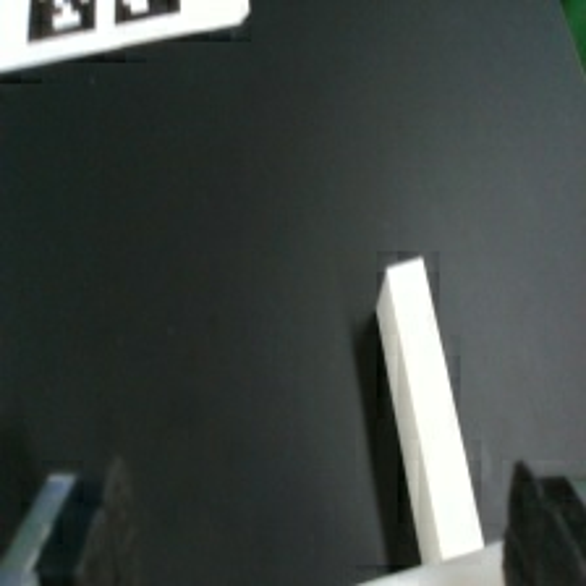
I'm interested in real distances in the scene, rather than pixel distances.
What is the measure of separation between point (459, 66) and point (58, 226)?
0.912ft

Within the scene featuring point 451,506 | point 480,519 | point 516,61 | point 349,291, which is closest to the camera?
point 451,506

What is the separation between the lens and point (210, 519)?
21.9 cm

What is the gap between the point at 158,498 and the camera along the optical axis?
0.22 metres

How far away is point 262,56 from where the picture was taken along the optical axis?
11.72 inches

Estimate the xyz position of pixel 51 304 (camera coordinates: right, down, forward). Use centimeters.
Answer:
(-14.6, 0.5, 24.6)

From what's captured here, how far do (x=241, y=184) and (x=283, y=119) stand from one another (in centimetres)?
4.1

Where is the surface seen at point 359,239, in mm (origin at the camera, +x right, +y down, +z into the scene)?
(40, -18, 263)

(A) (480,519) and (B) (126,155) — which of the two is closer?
(A) (480,519)

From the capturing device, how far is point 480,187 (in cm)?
27.5

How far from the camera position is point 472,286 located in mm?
257

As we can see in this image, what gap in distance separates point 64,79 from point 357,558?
0.855 feet

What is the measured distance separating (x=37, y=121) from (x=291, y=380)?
198 mm

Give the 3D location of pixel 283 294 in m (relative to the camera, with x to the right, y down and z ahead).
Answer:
(-0.008, 0.002, 0.252)

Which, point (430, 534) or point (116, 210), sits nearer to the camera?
point (430, 534)

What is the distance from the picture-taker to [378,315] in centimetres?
24.9

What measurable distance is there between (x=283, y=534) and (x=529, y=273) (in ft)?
0.58

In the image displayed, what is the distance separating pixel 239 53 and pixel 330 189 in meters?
0.09

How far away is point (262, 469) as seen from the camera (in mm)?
226

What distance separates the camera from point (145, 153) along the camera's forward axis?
0.900ft

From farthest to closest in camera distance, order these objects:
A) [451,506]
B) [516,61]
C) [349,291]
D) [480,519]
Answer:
[516,61]
[349,291]
[480,519]
[451,506]

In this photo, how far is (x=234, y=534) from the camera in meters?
0.22

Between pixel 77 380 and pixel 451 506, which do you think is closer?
pixel 451 506
